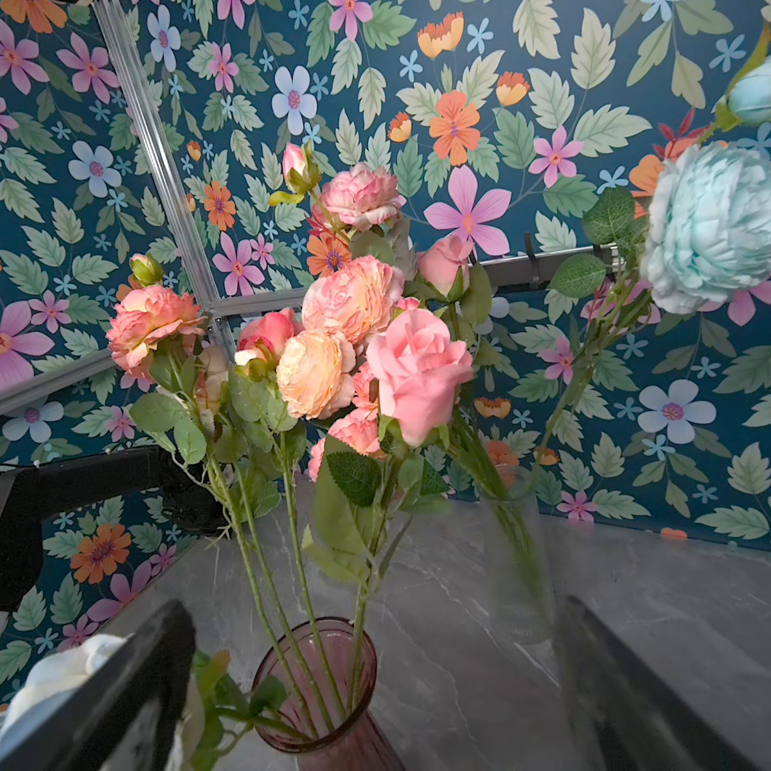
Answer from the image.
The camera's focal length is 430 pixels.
Seen from the wrist camera, the pink rose near 423,365 is offset from the fingertips by 3.0 cm to the right.
The vase near 345,743 lies to the gripper's left.
The lateral move that lines the hand up with the pale blue-white peony near 722,215 is 17.0 cm to the right.
The vase near 345,743 lies ahead of the gripper tips, along the gripper axis, by 9.7 cm.
